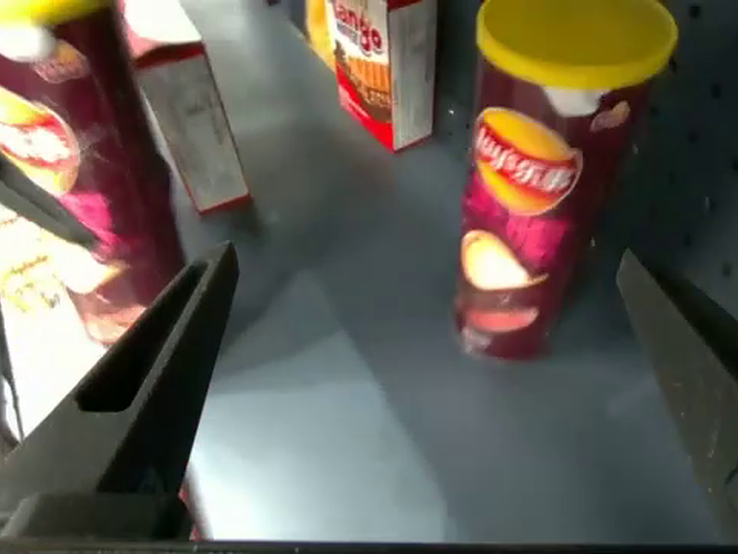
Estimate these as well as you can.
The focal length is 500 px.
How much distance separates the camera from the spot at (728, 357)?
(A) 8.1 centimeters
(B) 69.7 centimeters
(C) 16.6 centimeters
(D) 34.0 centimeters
(A) 8.1 centimeters
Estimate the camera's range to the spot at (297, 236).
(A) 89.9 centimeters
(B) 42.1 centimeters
(B) 42.1 centimeters
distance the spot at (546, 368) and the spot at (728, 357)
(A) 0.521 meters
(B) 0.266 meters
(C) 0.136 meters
(B) 0.266 meters
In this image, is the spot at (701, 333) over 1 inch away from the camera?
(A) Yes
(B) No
(A) Yes
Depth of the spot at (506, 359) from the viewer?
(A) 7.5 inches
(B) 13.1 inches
(B) 13.1 inches
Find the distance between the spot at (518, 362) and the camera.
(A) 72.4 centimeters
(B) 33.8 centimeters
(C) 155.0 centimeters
(B) 33.8 centimeters
